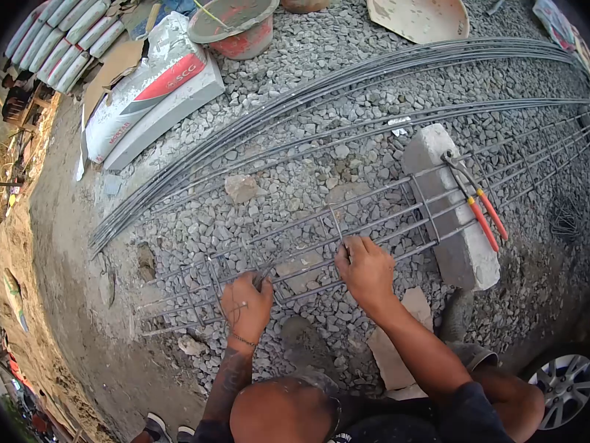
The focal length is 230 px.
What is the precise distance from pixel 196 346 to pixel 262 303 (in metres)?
0.431

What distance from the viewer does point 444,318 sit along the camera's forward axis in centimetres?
48.4

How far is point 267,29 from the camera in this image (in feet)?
1.634

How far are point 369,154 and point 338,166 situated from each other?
9.6 centimetres

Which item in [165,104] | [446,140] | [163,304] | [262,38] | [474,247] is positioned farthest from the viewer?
[163,304]

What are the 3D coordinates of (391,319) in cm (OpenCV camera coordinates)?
(13.5, 13.9, 27.8)

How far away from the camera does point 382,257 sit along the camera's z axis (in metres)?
0.300

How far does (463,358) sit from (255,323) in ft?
1.533

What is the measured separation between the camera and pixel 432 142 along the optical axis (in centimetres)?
37.6

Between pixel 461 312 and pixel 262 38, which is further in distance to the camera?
pixel 262 38

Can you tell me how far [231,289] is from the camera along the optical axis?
33.1cm

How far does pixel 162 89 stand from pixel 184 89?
0.232 ft

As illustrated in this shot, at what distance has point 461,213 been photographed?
347 millimetres

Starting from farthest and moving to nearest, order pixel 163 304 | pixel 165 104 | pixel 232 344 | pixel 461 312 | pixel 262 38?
1. pixel 163 304
2. pixel 165 104
3. pixel 262 38
4. pixel 461 312
5. pixel 232 344

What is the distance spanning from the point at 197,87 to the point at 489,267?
2.863ft

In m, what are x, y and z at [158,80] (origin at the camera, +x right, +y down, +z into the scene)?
(-0.408, -0.420, 0.486)

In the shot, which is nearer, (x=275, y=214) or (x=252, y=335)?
(x=252, y=335)

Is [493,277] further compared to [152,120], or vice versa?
[152,120]

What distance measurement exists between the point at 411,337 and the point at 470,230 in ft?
0.788

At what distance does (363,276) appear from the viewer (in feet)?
0.980

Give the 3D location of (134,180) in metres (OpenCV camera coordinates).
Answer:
(-0.595, -0.155, 0.678)

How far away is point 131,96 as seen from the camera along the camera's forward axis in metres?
0.485

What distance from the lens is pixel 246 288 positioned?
33.6cm
